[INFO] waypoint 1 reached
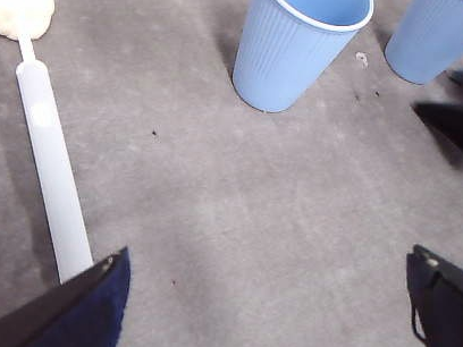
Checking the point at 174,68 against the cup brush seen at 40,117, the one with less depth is the cup brush seen at 40,117.
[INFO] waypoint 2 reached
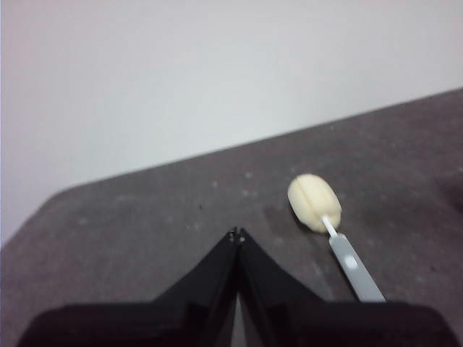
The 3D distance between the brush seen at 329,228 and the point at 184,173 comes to 38.4 cm.
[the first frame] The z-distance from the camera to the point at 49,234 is 30.8 cm.
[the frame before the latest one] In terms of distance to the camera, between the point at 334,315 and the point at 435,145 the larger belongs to the point at 435,145.
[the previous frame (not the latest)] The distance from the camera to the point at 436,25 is 41.4 cm.
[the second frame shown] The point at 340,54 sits 73.6 cm from the camera.
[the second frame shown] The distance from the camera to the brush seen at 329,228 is 36.2 cm.
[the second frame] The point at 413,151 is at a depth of 53.6 cm.
